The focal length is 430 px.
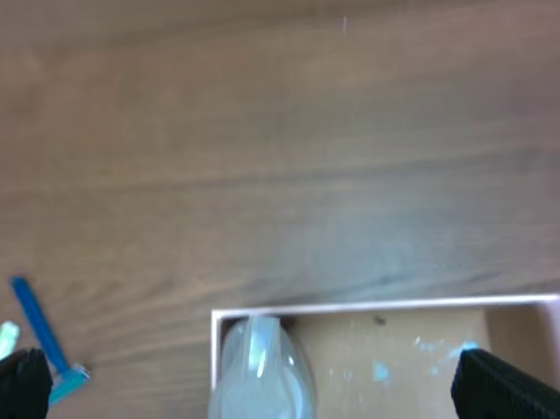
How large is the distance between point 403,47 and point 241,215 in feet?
0.700

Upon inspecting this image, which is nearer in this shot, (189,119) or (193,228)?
(193,228)

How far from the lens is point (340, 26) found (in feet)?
1.354

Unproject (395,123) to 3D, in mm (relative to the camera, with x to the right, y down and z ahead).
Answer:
(99, -74, 379)

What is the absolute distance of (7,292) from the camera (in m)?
0.363

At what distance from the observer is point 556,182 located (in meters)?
0.353

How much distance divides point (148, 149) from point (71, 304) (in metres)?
0.156

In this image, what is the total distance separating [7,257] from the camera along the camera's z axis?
0.374m

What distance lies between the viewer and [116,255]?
36.6 centimetres

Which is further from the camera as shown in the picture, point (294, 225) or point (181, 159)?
point (181, 159)

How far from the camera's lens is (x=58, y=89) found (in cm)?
42.2

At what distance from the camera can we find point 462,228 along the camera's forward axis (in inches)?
13.73

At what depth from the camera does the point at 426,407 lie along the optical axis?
0.313 m

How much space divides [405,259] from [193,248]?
17.5cm

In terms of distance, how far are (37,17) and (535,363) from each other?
1.859 feet

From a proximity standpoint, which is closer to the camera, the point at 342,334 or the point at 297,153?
the point at 342,334

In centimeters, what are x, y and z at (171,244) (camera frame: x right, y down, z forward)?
(-9.5, 3.0, 36.5)

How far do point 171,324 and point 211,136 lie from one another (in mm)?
171

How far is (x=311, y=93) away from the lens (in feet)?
1.297

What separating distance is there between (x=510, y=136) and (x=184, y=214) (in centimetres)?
28.2

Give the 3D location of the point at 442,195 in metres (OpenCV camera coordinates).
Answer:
(0.131, -0.011, 0.358)
